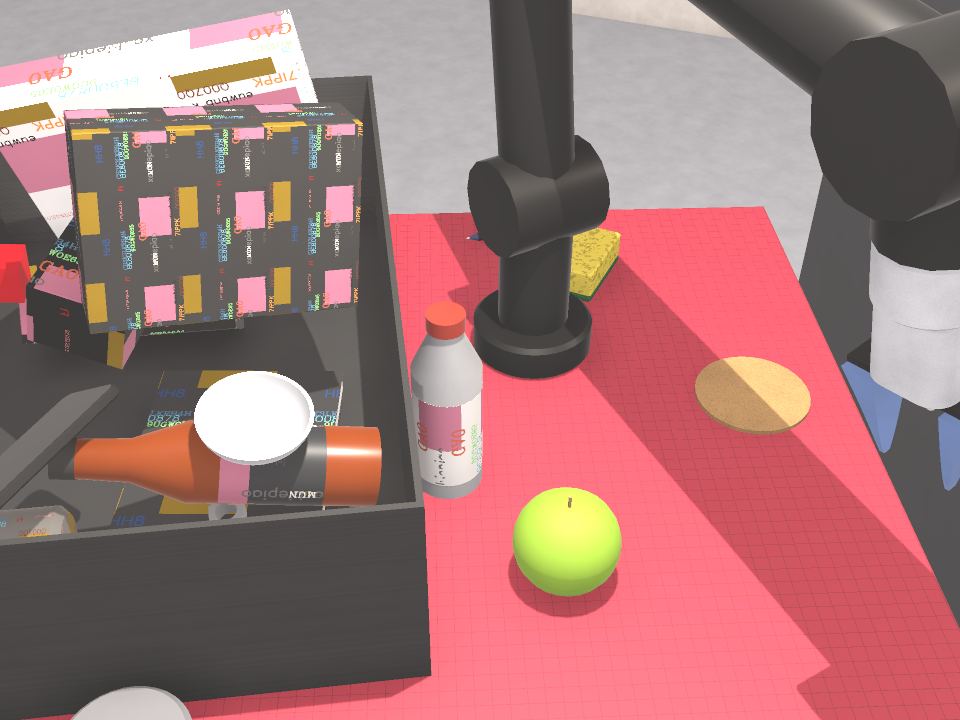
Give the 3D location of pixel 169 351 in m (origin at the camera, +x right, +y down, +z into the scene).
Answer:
(-0.292, -0.008, 1.042)

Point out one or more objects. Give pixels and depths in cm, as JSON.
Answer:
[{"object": "bottle", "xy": [219, 480], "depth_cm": 78.3}, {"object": "coaster", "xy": [752, 395], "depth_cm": 99.4}]

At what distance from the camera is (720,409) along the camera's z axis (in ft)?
3.213

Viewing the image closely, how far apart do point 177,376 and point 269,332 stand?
113 millimetres

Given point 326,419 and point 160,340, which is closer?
point 326,419

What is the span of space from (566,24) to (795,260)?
5.863 ft

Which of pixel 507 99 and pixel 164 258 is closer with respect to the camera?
pixel 164 258

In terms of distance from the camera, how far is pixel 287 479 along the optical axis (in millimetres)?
794

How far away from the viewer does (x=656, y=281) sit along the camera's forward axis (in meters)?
1.138

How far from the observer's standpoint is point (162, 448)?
2.561 ft

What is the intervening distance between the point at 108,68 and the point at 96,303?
0.219 m

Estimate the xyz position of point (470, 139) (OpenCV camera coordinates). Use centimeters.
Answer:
(-2.5, -59.0, 296.1)

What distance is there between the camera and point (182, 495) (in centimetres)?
78.6

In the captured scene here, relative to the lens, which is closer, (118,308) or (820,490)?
(118,308)

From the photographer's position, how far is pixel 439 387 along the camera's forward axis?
0.826 m

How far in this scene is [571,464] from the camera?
0.931m

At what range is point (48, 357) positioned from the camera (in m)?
1.034

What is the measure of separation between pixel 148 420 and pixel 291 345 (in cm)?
16.4
